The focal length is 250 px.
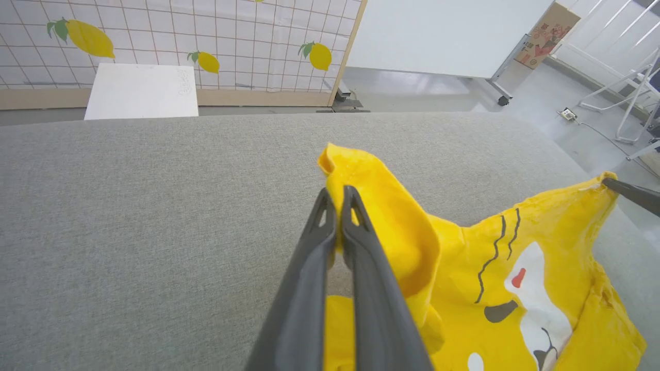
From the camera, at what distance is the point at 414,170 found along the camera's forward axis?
0.336 meters

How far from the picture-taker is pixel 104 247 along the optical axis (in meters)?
0.181

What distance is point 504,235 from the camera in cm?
27.9

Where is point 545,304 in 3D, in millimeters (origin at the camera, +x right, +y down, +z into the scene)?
(233, 138, 258)

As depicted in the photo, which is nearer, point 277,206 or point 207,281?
point 207,281

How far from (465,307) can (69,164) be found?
1.278 feet

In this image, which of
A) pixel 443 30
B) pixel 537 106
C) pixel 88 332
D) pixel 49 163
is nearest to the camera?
pixel 88 332

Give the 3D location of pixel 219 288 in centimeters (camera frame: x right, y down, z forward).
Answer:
(-8.2, 8.4, 18.6)

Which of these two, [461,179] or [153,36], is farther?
[153,36]

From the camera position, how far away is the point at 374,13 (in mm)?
929

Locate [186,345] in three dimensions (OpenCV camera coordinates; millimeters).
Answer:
(-94, 112, 161)

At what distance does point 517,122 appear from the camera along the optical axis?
58.5 cm

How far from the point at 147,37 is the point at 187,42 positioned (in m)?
0.088

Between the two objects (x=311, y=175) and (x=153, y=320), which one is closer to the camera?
(x=153, y=320)

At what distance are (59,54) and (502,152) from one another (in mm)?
968

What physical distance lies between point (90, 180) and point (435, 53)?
135.8 centimetres

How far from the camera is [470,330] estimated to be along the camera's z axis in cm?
22.4

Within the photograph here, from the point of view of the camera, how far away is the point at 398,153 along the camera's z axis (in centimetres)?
35.2

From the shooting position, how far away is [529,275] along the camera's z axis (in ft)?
0.893

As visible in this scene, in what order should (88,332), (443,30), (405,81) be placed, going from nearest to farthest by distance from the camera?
(88,332) → (443,30) → (405,81)

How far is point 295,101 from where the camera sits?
2.972 feet

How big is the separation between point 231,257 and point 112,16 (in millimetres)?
664

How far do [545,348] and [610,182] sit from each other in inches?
8.68
